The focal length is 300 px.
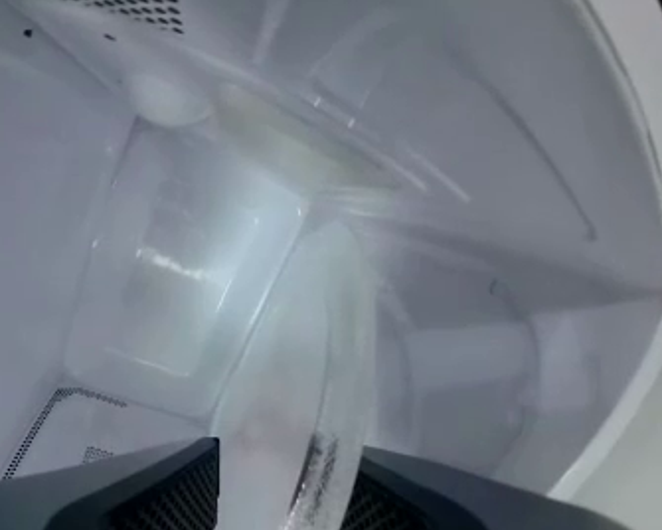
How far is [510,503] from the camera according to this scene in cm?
5.2

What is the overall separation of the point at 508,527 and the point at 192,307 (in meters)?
0.303

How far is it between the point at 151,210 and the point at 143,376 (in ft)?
0.620

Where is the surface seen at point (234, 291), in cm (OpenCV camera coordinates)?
(-10.0, 2.7, 29.6)

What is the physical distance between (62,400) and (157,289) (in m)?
0.165

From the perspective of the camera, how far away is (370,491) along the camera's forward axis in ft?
0.215

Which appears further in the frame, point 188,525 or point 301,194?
point 301,194

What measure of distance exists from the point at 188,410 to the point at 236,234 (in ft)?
0.733

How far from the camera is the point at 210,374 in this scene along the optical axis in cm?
30.7

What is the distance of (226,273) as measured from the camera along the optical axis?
0.951 feet

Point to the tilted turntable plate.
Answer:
[301,382]

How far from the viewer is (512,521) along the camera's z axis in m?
0.046

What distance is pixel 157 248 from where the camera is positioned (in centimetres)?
25.9

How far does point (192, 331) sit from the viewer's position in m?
0.290

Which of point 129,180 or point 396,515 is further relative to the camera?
point 129,180

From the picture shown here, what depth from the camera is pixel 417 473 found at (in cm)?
6.8

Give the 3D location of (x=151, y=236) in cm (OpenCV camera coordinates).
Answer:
(-17.0, -3.2, 25.3)
